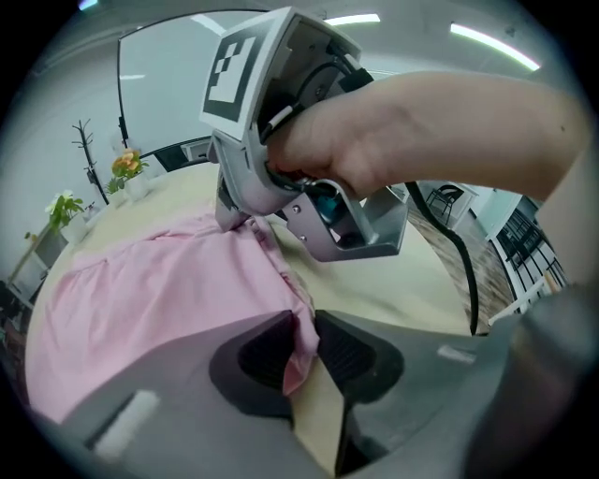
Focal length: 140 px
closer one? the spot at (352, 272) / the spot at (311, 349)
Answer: the spot at (311, 349)
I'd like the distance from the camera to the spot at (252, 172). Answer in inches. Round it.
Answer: about 3 inches
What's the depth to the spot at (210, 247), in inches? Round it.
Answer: about 5 inches
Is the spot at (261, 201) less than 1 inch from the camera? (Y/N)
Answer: N
